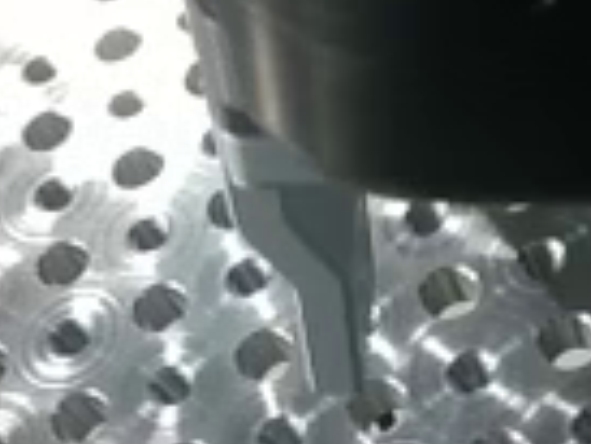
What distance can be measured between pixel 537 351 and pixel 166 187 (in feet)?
0.23

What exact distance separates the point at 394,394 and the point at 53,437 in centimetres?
5.1

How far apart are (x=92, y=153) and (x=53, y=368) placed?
1.58 inches

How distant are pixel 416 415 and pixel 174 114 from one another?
7.3 centimetres

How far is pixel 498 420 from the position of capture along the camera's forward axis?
17.4cm

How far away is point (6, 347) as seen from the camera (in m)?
0.21

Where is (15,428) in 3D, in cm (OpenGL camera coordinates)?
(-4.1, -3.1, -19.9)

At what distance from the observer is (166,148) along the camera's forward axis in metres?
0.22

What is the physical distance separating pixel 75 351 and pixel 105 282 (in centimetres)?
1.2

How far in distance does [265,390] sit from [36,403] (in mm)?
35

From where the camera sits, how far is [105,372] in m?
0.20

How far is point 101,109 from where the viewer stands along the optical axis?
0.23m

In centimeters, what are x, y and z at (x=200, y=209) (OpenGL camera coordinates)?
(-1.5, 0.2, -21.1)

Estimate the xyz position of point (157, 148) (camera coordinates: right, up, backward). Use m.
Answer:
(-0.022, 0.012, -0.222)

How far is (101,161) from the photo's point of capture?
0.22m

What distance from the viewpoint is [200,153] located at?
21.8 centimetres

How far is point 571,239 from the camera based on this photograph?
0.608 feet

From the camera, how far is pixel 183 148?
0.722 ft
